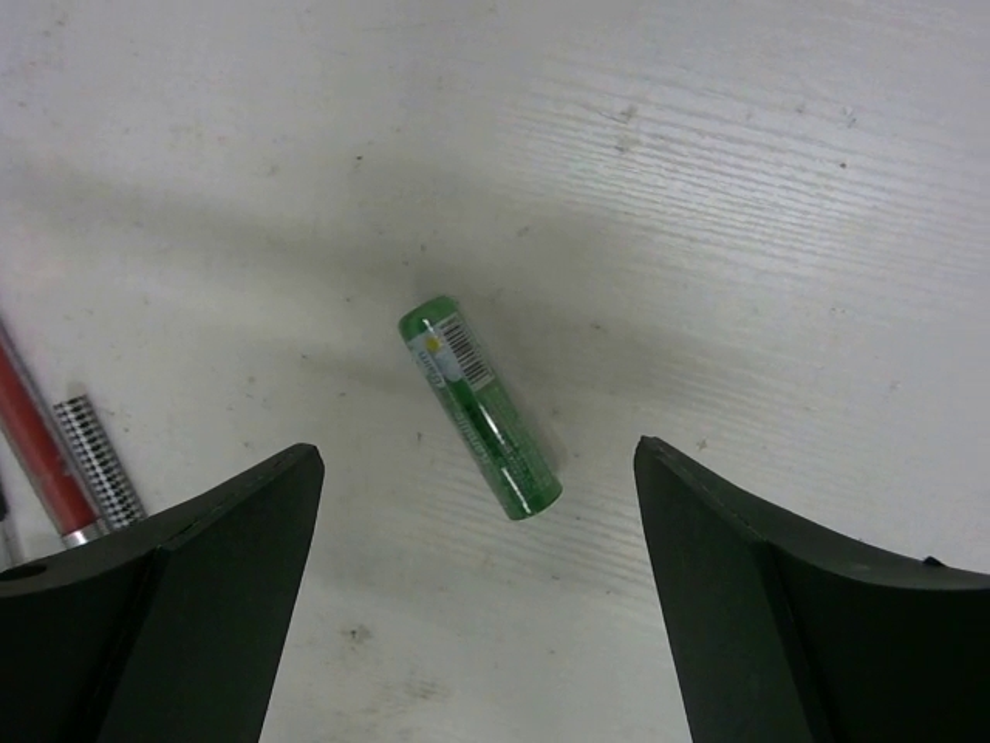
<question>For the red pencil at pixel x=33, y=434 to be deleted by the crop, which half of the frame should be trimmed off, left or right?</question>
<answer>left</answer>
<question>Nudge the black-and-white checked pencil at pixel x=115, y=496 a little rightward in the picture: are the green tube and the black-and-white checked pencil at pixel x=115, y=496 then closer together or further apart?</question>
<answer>closer together</answer>
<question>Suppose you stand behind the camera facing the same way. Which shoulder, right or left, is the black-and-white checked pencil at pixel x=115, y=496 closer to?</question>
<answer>left</answer>
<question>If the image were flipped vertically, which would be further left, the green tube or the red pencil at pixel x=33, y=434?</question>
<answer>the red pencil</answer>
